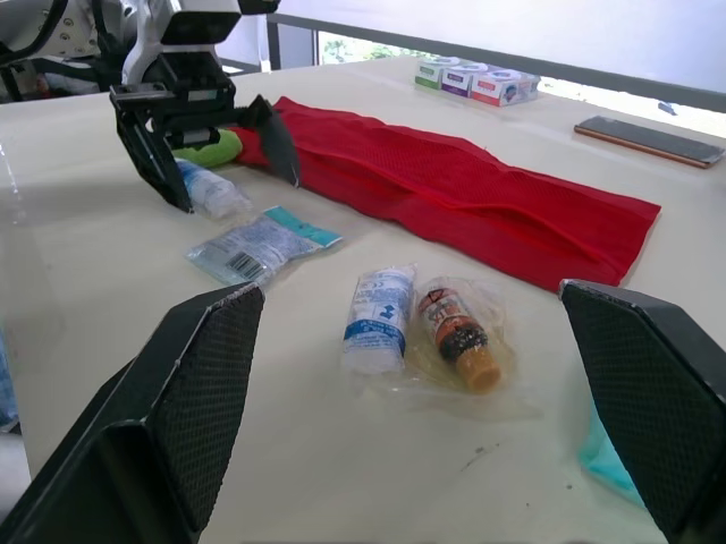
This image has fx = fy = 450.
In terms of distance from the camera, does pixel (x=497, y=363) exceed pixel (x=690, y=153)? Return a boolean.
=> false
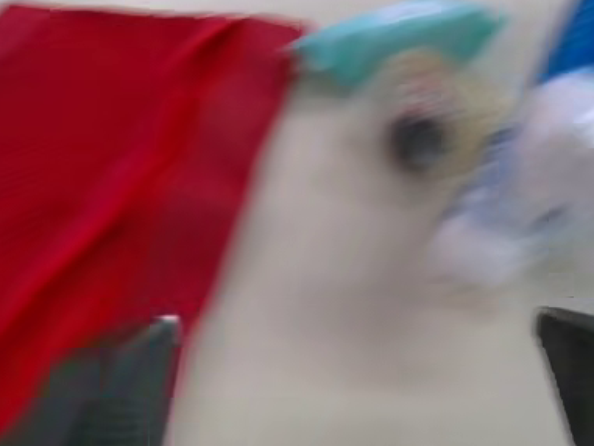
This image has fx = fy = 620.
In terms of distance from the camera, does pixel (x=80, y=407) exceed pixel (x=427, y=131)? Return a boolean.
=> false
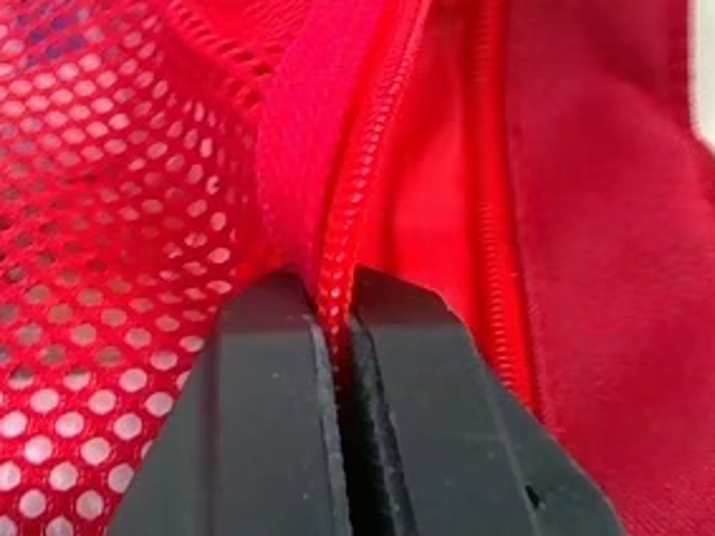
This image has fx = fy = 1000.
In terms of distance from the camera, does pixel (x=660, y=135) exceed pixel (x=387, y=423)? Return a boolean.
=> true
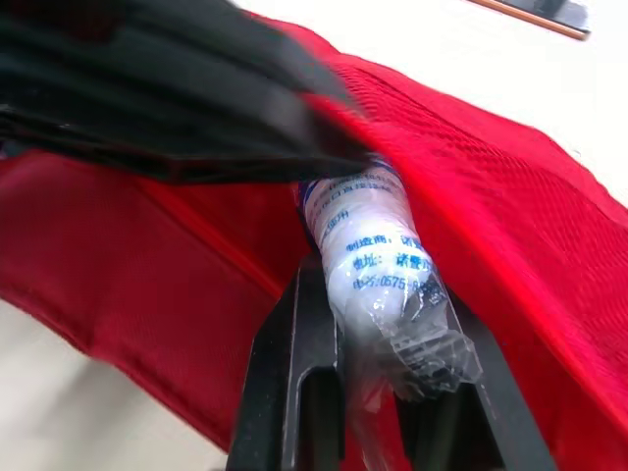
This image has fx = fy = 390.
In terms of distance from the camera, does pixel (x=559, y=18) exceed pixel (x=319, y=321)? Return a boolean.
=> true
